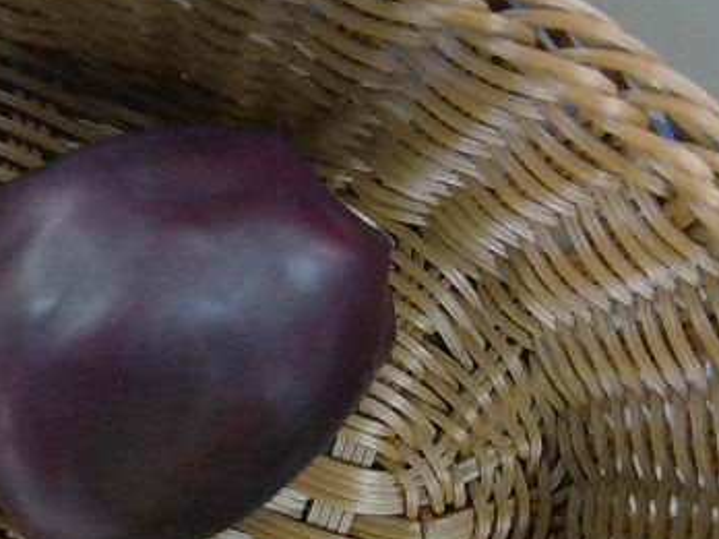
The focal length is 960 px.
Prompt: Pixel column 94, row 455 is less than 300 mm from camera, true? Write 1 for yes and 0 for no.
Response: 1

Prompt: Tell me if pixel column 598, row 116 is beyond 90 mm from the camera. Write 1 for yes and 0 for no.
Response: 1

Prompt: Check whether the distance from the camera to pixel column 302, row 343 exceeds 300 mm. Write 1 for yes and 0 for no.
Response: 0

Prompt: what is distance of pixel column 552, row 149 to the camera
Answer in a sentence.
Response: The camera is 190 mm from pixel column 552, row 149.

